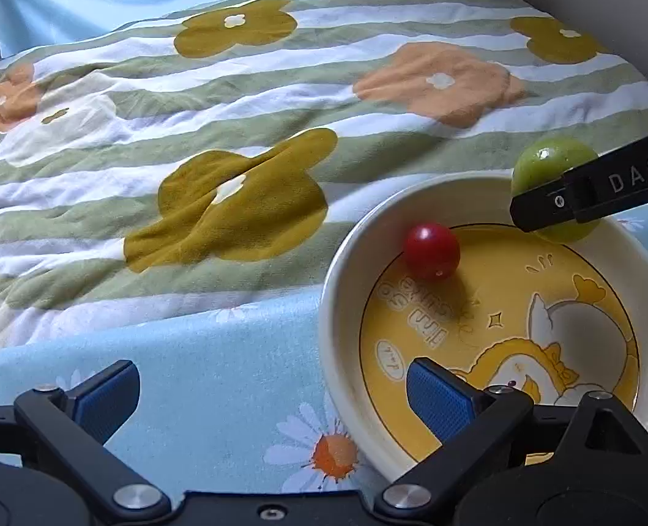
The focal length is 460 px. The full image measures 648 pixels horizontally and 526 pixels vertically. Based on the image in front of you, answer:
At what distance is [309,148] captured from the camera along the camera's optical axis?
22.93 inches

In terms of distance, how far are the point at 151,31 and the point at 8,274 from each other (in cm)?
66.6

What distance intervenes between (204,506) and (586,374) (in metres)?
0.219

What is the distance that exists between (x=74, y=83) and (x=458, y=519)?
99.3 cm

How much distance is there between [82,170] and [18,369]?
50.7 centimetres

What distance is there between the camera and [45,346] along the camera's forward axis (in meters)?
0.244

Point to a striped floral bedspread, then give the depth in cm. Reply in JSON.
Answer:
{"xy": [219, 107], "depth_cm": 70.8}

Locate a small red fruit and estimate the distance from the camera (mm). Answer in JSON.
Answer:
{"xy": [431, 249], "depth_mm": 238}

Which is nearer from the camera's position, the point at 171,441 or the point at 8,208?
the point at 171,441

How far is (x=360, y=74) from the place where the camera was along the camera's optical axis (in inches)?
29.22

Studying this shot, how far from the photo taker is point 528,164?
206 millimetres

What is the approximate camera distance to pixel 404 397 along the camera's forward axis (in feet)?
0.695

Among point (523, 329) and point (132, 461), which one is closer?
point (132, 461)

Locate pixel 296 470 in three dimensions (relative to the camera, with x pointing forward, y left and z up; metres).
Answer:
(0.199, 0.011, -0.097)

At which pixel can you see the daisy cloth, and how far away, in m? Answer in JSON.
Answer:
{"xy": [213, 377], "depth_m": 0.231}

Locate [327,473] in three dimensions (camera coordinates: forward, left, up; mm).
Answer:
(198, -4, -98)

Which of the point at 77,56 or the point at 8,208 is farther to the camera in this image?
the point at 77,56

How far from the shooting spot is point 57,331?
459 mm

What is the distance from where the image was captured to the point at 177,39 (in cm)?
85.8

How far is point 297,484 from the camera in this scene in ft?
0.639

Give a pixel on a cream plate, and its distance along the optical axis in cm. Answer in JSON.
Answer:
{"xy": [341, 279], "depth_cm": 22.4}
